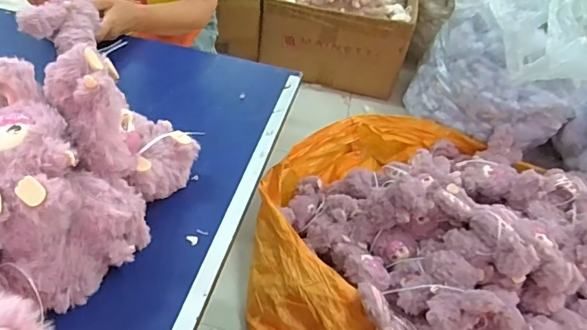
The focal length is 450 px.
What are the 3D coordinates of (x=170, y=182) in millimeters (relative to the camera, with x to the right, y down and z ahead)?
(-146, 20, 517)

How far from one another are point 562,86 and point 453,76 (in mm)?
249

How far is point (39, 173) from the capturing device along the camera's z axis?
1.213 ft

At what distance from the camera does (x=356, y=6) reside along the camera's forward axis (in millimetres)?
1506

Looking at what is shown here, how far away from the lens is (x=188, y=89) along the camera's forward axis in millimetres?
741

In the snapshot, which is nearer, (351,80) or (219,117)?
(219,117)

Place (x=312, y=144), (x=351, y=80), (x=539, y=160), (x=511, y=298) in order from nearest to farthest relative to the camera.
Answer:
(x=511, y=298) → (x=312, y=144) → (x=539, y=160) → (x=351, y=80)

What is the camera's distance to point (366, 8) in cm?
150.5

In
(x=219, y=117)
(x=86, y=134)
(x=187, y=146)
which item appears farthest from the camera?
(x=219, y=117)

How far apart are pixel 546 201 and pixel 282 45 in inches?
34.58

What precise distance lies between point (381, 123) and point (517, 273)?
54.8cm

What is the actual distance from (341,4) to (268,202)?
785 mm

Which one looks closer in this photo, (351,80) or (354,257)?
(354,257)

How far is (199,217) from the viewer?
529 millimetres

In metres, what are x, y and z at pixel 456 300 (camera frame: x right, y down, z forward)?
(0.304, 0.258, 0.916)

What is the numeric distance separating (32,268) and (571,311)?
100.4cm

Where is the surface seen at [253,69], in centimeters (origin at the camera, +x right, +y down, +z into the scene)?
(-6.9, -15.9, 74.6)

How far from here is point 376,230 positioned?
3.567 ft

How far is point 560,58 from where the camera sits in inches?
43.62

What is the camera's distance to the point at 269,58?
1568 millimetres

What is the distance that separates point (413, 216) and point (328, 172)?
0.303 metres

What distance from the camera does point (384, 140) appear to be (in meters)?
1.356
